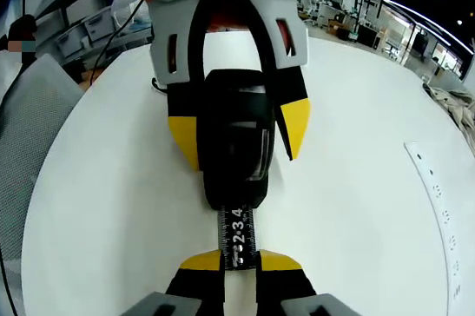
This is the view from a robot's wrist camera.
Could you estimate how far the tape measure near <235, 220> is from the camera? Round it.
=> Estimated at 12cm.
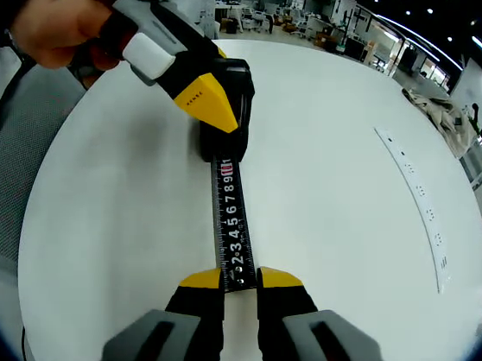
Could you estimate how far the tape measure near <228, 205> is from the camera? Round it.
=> Estimated at 14cm.
